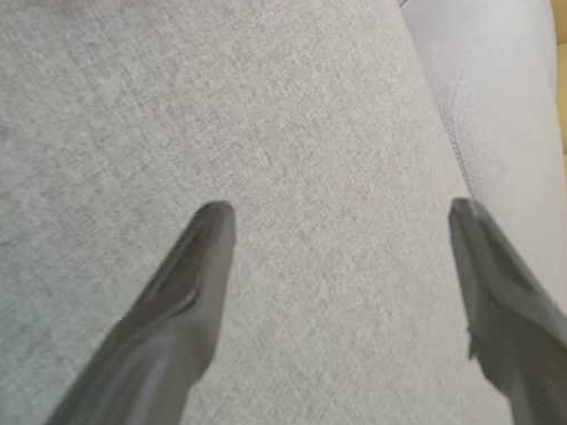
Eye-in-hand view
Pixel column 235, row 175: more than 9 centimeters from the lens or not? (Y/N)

Y

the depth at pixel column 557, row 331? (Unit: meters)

0.072 meters

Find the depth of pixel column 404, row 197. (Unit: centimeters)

27.2 centimeters

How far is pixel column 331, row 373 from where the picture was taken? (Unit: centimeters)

19.2 centimeters

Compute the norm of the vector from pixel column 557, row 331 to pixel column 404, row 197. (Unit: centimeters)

20.2 centimeters

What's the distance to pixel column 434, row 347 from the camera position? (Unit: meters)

0.264 meters

